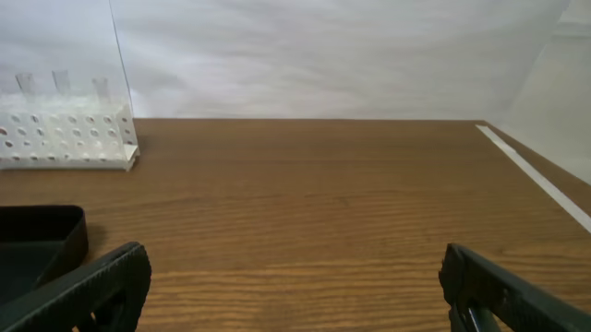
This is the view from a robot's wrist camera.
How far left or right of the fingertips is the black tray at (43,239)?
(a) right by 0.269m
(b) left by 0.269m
(b) left by 0.269m

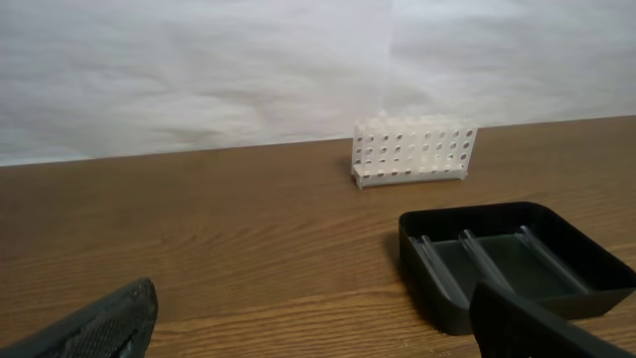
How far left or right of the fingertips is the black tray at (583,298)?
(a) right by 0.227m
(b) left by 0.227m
(a) right by 0.227m

